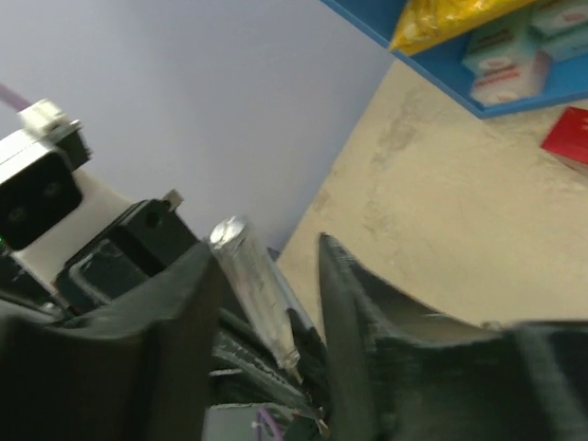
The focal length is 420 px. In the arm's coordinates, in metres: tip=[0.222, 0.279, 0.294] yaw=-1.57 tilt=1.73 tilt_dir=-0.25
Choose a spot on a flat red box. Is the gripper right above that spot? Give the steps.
Flat red box: at (576, 134)
Going straight down, the gripper lands: right of the image
Gap right in the image ≈ 0.098 m, after correcting for the viewing angle (in raw pixels, the point is left of the landing spot)
Gap up in the image ≈ 0.176 m
Image right, in the arm's axes = (cos(yaw), sin(yaw)) = (cos(-1.57), sin(-1.57)) = (0.001, -1.000)
Image up, in the arm's axes = (-sin(yaw), cos(yaw)) = (1.000, 0.001)
Move = gap right × image right + gap up × image up = 0.098 × (0.001, -1.000) + 0.176 × (1.000, 0.001) = (0.176, -0.098) m
Target = tip + move = (0.222, 0.279) + (0.176, -0.098) = (0.398, 0.181) m
Length of the move = √(0.176² + (-0.098)²) = 0.201 m
Lined up (within 0.02 m)? 0.201 ≥ 0.02, so no
